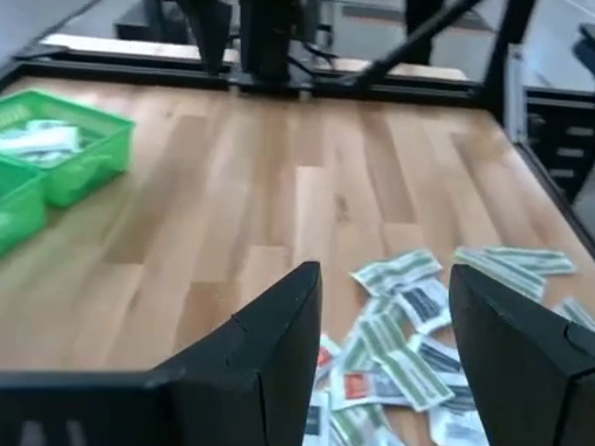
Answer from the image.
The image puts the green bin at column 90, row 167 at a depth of 44 centimetres.
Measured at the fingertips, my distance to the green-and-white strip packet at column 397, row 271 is 31 centimetres.
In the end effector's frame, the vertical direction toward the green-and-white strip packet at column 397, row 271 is down.
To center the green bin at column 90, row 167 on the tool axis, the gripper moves 27 centimetres to the left and 5 centimetres down.
